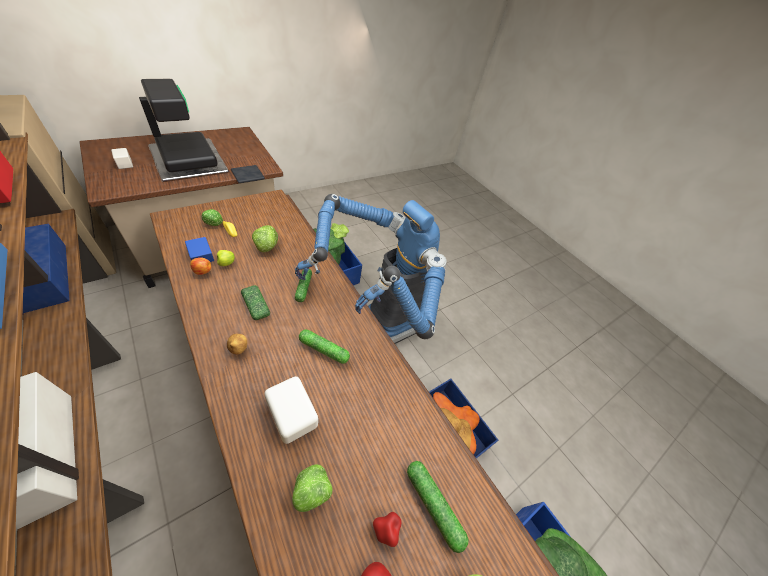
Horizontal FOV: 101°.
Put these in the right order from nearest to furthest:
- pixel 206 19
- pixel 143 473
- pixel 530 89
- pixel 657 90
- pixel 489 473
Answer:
1. pixel 143 473
2. pixel 489 473
3. pixel 206 19
4. pixel 657 90
5. pixel 530 89

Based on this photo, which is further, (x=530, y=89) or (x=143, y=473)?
(x=530, y=89)

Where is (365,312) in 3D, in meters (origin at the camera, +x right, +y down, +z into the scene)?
(-0.122, 0.162, 2.100)

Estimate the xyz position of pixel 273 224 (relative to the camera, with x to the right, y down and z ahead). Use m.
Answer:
(-0.876, -0.503, 2.522)

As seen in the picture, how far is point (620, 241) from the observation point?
151.32 inches

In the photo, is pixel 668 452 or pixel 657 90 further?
pixel 657 90

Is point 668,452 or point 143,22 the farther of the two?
point 668,452

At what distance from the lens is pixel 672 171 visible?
324.8 centimetres

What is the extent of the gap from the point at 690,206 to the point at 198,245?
451.2 cm

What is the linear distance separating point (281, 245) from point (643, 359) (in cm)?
377.7

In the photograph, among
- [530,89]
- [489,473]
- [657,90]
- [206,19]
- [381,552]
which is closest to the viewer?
[381,552]

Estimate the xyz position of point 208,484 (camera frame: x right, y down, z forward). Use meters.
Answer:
(-1.133, 1.269, 2.055)

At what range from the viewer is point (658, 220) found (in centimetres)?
347.2

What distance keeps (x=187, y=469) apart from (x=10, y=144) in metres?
2.321

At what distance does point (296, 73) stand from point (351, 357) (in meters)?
3.096

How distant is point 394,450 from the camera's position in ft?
5.163

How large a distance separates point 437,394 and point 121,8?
12.243ft

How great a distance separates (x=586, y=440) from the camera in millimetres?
2660

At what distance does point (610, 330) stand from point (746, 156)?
6.282 ft

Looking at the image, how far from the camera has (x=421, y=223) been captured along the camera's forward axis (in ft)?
6.653

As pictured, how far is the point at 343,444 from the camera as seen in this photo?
1.554 meters

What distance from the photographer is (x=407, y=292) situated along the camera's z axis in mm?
1655

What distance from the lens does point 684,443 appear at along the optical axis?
2.786 m
